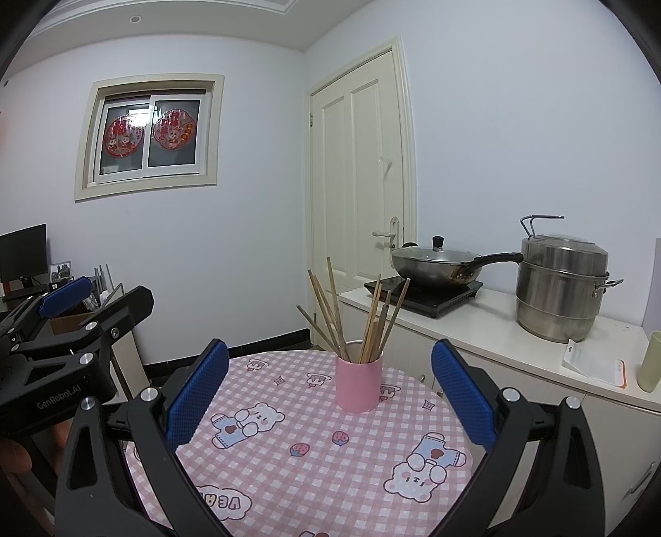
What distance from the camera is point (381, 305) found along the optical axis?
0.751 m

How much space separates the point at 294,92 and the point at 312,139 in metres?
0.482

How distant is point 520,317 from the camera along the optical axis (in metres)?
0.526

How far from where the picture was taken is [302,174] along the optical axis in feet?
6.071

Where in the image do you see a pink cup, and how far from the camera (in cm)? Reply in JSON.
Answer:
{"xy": [357, 384], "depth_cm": 38.4}

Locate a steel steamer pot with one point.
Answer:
(562, 289)

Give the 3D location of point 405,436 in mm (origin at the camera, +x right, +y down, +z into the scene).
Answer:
(121, 262, 329)

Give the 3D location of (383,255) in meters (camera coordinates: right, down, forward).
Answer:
(0.286, -0.072, 1.333)

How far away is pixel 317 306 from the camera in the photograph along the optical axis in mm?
1936

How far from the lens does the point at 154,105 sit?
1.195m

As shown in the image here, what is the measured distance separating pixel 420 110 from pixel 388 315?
955 mm

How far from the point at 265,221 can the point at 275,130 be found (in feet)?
2.289

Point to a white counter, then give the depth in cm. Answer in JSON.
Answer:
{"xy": [496, 326], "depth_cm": 54.5}

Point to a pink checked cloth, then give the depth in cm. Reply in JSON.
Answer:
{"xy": [314, 450], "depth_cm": 31.1}

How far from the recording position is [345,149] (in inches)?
57.31

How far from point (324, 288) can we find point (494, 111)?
4.994 feet

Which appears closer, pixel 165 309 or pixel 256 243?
pixel 165 309

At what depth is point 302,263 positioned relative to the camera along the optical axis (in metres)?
1.973

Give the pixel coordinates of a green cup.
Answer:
[651, 368]

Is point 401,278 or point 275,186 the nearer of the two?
point 401,278

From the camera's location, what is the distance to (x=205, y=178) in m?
1.471

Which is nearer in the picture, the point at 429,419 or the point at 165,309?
the point at 429,419

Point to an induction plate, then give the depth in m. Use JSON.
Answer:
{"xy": [433, 300], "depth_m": 0.649}
